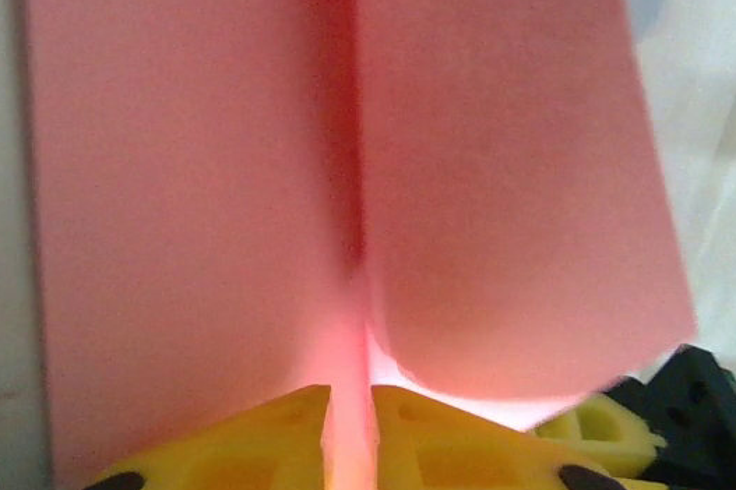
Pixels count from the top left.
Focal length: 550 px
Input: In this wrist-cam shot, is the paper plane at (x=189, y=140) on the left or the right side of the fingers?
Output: Left.
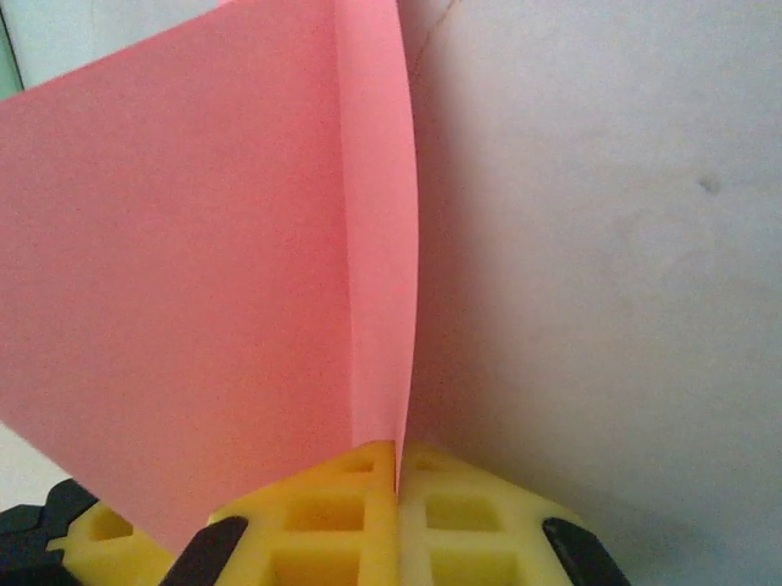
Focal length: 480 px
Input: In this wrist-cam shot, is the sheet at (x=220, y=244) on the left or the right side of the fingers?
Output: Left.
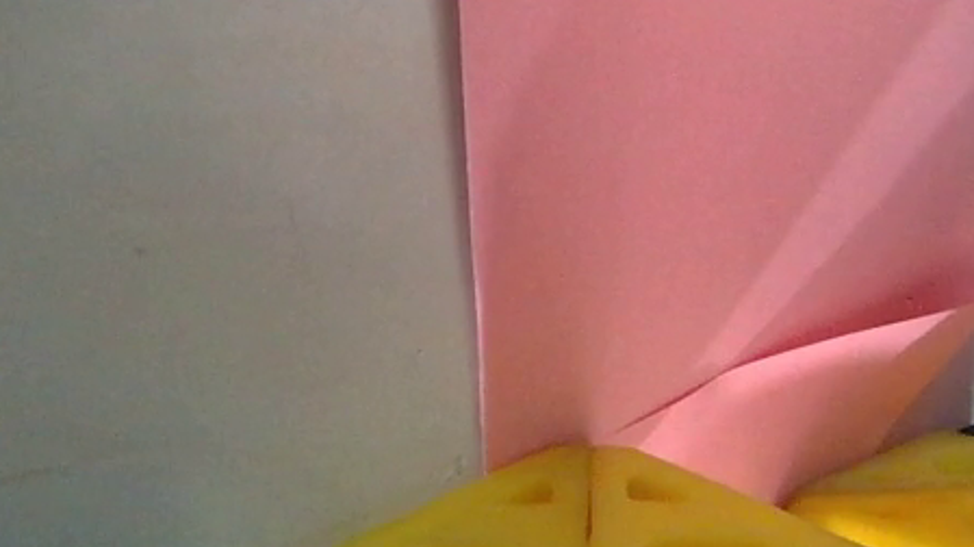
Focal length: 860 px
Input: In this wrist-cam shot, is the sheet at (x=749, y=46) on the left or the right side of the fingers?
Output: Right.
